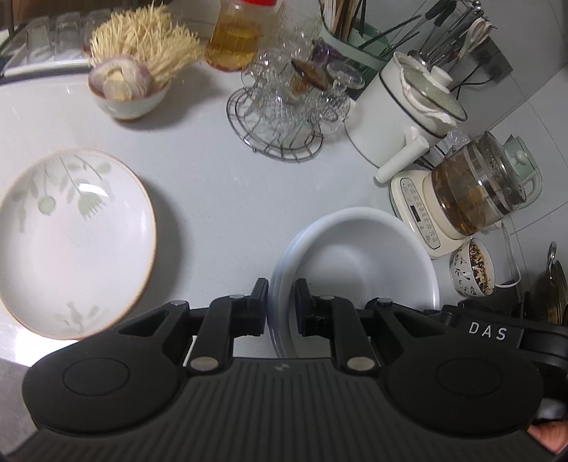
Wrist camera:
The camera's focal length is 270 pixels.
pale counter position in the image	<213, 184>
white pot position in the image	<401, 110>
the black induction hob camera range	no black induction hob visible
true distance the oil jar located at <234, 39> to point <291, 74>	18 cm
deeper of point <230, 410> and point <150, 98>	point <150, 98>
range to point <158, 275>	25 cm
